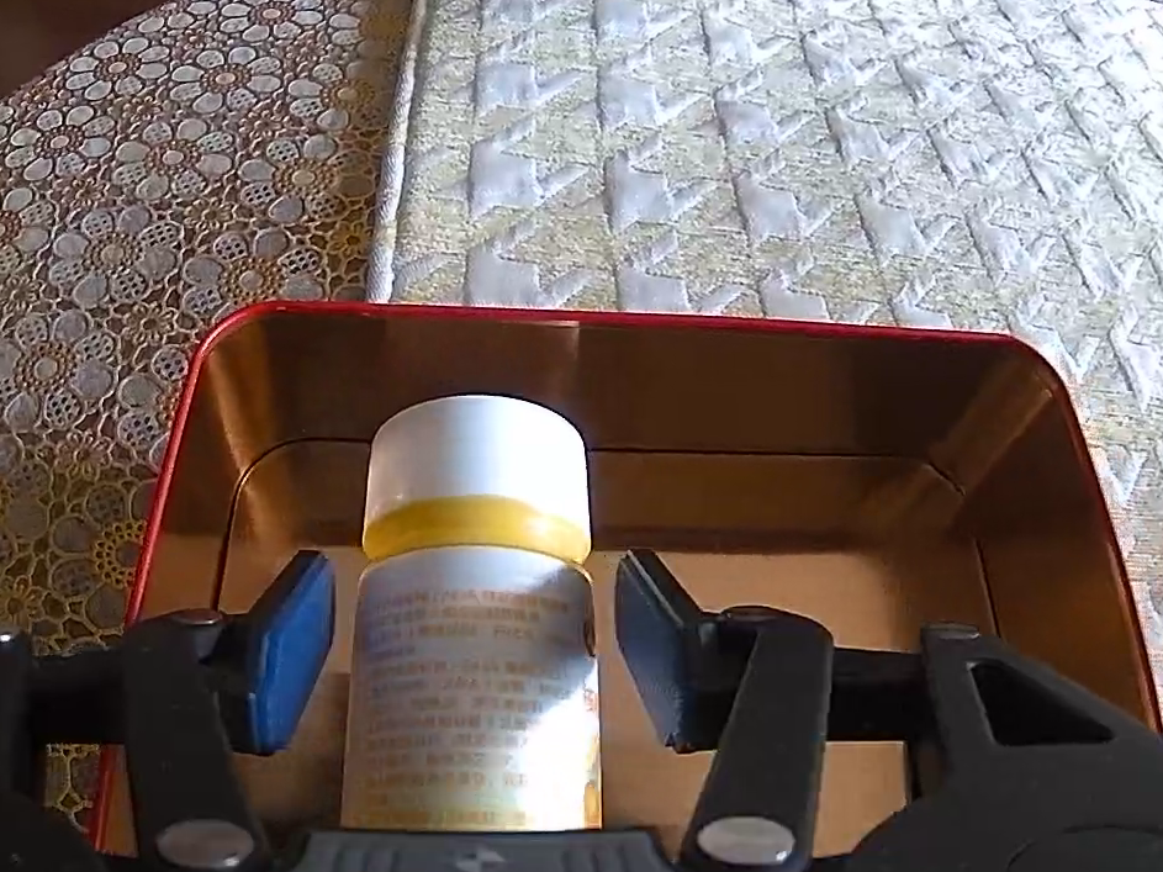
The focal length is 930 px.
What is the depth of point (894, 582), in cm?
20.5
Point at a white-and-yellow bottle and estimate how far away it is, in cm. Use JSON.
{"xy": [475, 728], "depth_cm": 12.9}
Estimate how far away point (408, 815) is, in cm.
12.3
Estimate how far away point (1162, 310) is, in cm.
26.9
